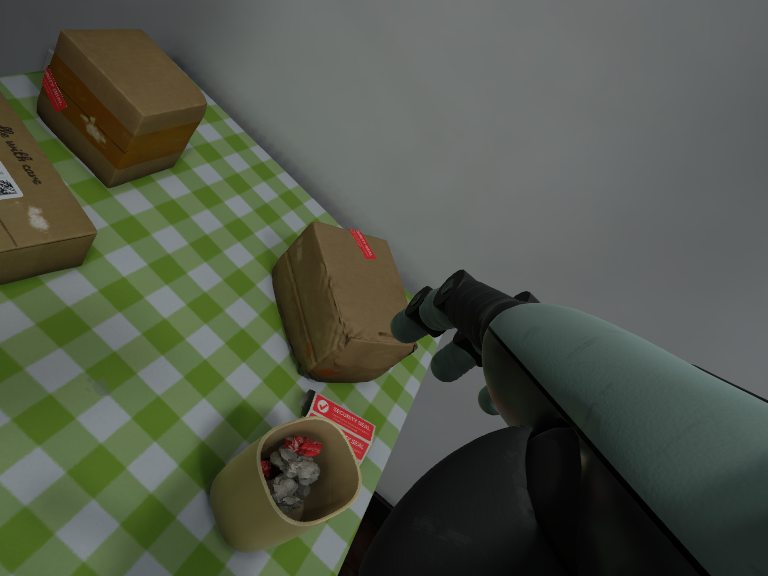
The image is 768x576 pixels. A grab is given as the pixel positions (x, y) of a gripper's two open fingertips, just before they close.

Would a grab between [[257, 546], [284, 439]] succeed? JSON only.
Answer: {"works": false, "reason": "finger_hits_object"}

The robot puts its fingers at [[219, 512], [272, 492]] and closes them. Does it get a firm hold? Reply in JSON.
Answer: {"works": true}

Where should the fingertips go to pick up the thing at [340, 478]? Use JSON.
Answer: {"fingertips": [[257, 435], [301, 540]]}

